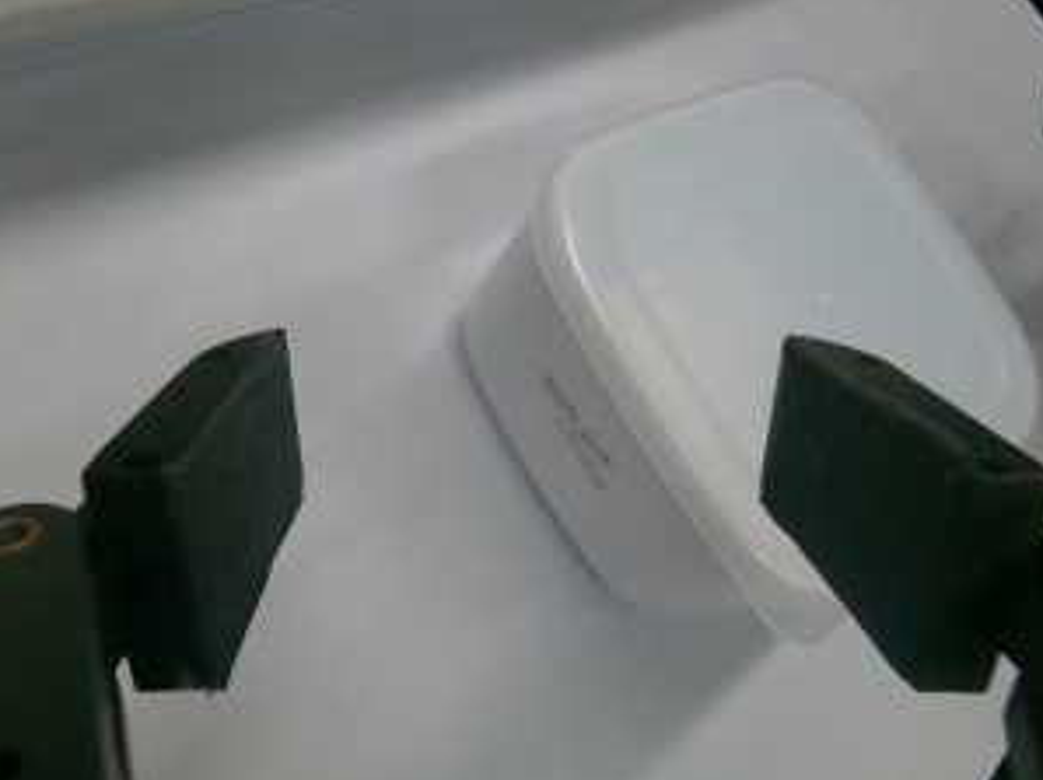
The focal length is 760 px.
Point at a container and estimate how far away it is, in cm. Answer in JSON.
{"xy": [757, 337], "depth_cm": 16.3}
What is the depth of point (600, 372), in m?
0.154
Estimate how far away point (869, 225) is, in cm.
19.2
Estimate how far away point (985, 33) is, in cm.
40.4
